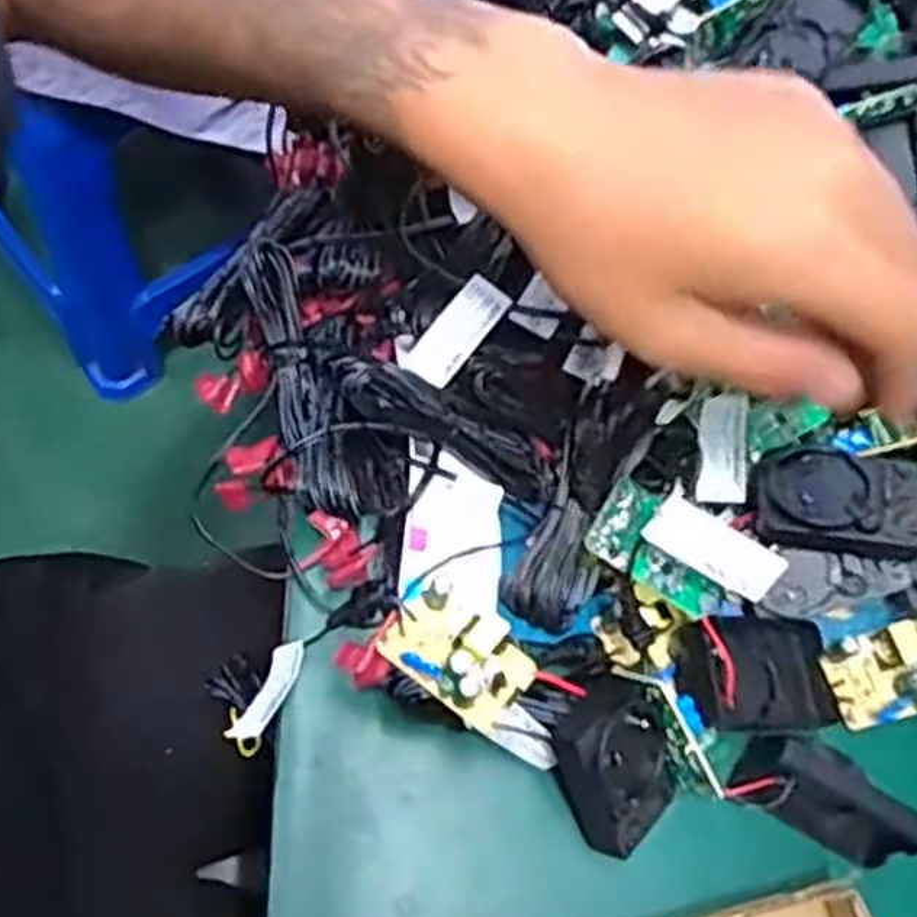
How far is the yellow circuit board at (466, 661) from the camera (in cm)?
36.8
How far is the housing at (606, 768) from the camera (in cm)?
37.3
